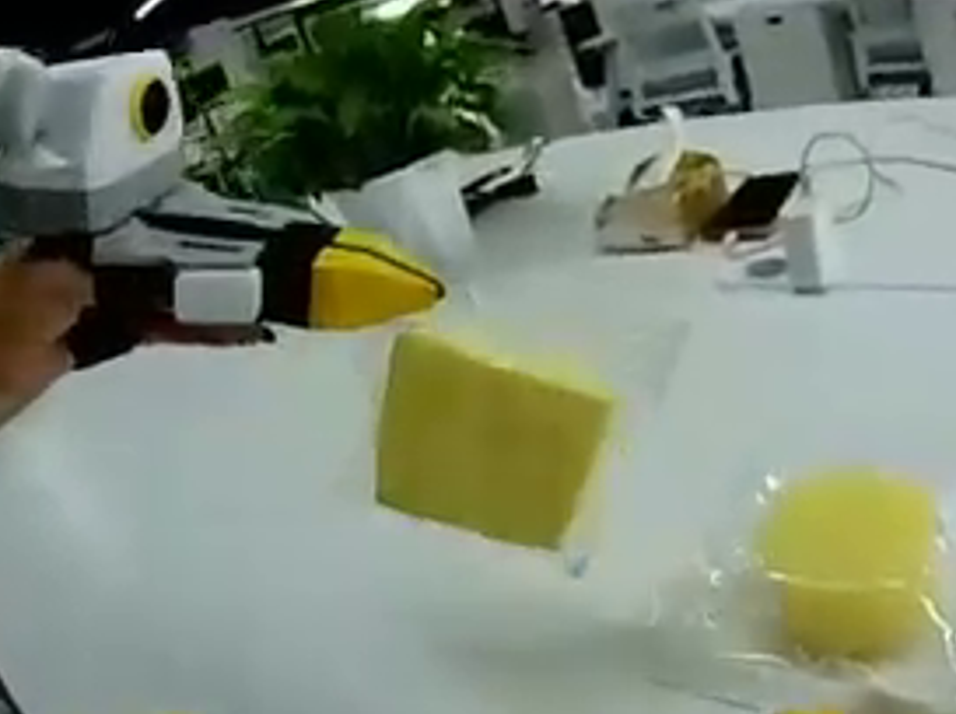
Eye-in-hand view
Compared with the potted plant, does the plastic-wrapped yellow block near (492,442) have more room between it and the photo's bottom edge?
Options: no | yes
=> no
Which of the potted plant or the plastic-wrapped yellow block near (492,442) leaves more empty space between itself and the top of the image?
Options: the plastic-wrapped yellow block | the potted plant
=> the plastic-wrapped yellow block
